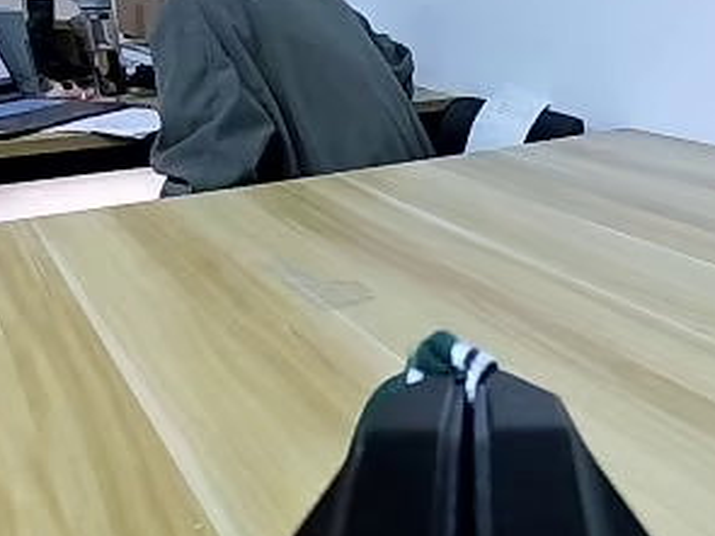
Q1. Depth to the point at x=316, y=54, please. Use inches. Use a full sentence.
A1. The camera is separated from the point at x=316, y=54 by 42.9 inches.

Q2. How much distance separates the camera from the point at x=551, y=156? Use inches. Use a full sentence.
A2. The photo places the point at x=551, y=156 at a depth of 37.6 inches.

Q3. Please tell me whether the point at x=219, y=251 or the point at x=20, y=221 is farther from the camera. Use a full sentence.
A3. Of the point at x=219, y=251 and the point at x=20, y=221, the more distant from the viewpoint is the point at x=20, y=221.

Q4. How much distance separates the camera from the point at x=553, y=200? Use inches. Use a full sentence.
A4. Judging by eye, the point at x=553, y=200 is 30.9 inches from the camera.

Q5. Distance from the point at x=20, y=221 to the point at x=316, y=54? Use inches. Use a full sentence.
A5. As the crow flies, the point at x=316, y=54 to the point at x=20, y=221 is 18.2 inches.

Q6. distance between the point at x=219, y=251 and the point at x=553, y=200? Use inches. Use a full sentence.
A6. The point at x=219, y=251 and the point at x=553, y=200 are 13.8 inches apart.

